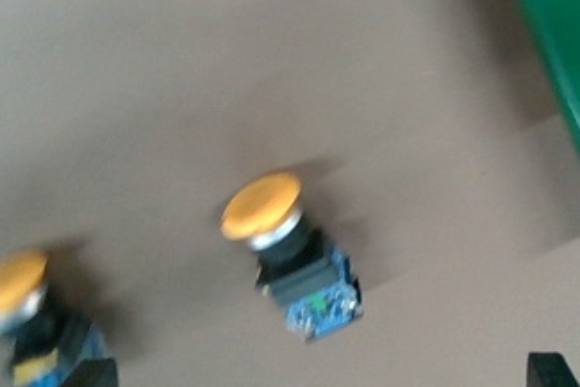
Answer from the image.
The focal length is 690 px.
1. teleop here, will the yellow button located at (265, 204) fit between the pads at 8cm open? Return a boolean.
True
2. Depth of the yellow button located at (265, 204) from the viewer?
12.3in.
